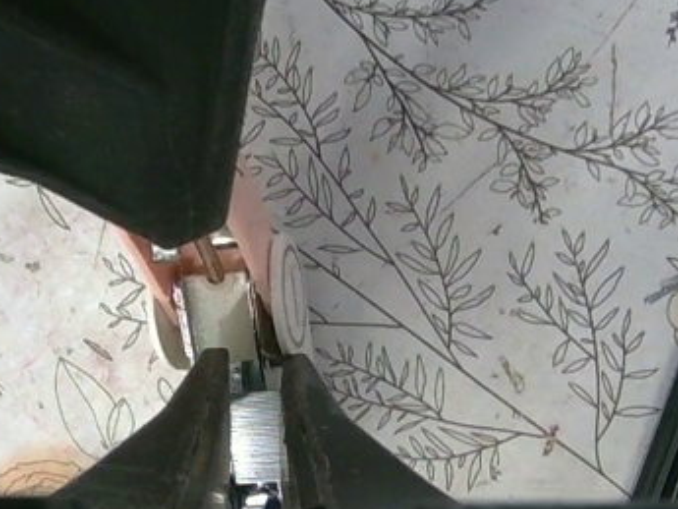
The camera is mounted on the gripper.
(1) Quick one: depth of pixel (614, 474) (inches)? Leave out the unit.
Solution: 6.8
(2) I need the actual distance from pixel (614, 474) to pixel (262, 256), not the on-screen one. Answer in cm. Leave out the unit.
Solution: 9.4
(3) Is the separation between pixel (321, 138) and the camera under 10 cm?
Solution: No
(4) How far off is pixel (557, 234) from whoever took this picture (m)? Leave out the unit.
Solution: 0.167
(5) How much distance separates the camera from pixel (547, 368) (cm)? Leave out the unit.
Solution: 17.1
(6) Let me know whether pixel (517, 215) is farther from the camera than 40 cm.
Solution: No
